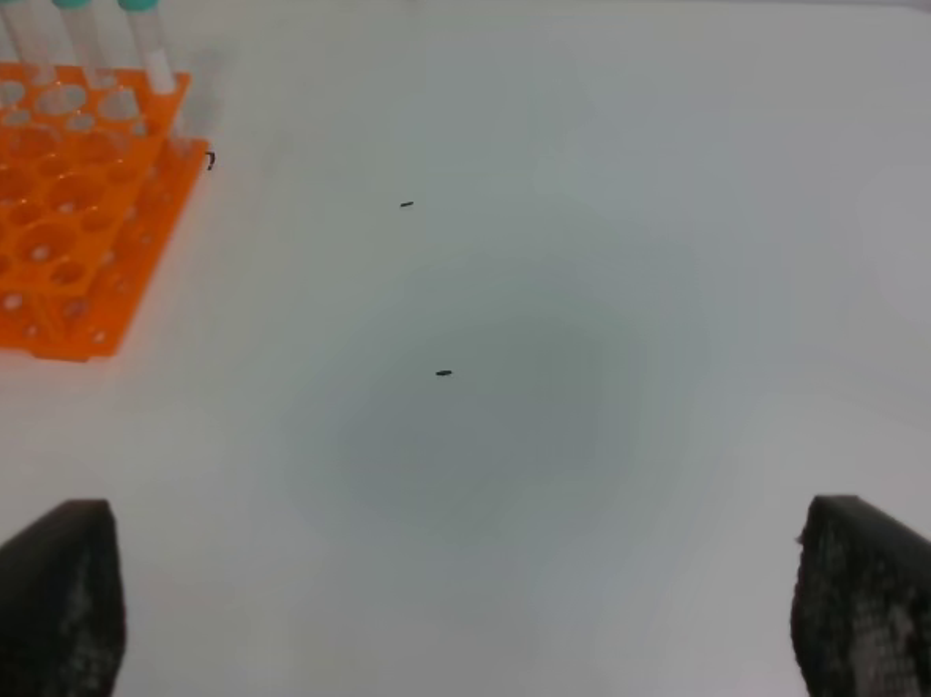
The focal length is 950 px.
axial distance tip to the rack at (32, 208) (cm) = 36.0
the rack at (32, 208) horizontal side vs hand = left
